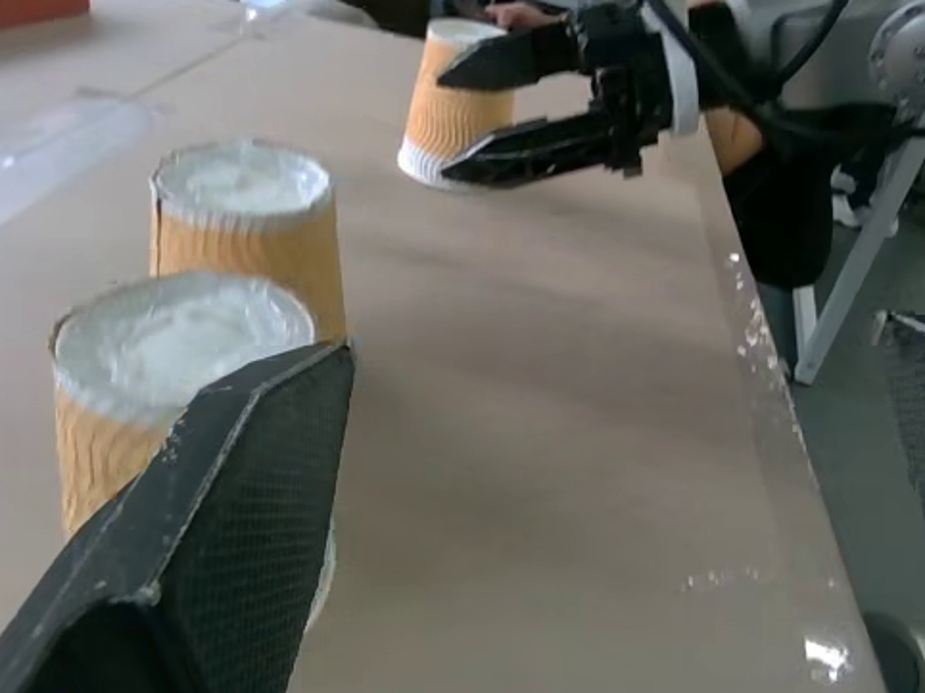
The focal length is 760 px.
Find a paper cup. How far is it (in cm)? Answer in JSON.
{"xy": [237, 208], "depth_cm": 22.6}
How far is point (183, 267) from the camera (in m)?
0.23
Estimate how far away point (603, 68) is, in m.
0.31
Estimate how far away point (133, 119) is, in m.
0.44
